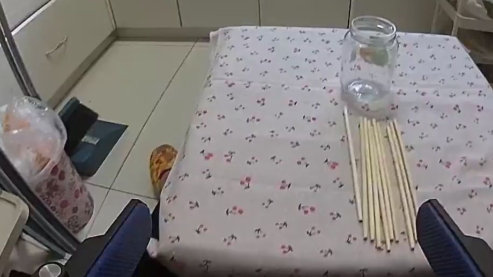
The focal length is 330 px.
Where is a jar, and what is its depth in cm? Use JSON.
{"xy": [368, 55], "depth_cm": 45.2}
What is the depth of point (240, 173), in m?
0.405
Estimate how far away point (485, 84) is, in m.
0.540
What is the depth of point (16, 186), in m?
0.445
